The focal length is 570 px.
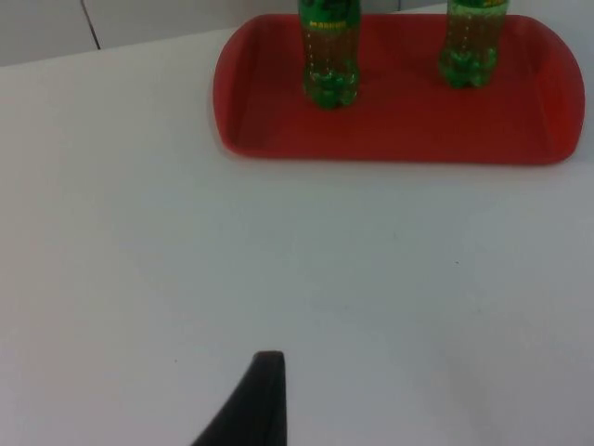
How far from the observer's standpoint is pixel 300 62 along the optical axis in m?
0.675

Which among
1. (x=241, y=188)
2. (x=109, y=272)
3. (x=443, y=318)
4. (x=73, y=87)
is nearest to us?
(x=443, y=318)

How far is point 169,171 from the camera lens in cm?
57.2

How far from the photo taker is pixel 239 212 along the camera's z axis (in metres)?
0.534

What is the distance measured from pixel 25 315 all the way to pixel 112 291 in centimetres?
7.1

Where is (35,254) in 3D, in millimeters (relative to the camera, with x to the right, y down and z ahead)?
(-236, 19, 512)

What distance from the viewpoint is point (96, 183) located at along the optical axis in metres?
0.566

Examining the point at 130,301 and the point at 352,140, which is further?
the point at 352,140

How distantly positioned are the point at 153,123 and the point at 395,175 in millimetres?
269

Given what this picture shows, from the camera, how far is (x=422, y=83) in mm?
641

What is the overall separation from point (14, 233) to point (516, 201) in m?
0.464

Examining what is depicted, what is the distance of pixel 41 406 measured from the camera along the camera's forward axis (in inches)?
16.60

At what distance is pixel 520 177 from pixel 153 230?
35.0 cm

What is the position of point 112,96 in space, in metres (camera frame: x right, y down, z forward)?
(-0.214, -0.156, 0.654)

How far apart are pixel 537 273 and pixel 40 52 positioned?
0.616 metres

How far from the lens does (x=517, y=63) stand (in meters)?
0.656

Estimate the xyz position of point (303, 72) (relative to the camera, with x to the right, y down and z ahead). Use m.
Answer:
(0.003, -0.172, 0.614)

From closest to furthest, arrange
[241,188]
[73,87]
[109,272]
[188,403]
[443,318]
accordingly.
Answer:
[188,403] → [443,318] → [109,272] → [241,188] → [73,87]

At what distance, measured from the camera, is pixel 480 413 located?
0.406 m

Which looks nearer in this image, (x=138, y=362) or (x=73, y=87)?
(x=138, y=362)

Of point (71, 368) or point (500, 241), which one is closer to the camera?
point (71, 368)

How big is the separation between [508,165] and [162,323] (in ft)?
1.171

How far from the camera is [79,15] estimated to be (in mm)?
679
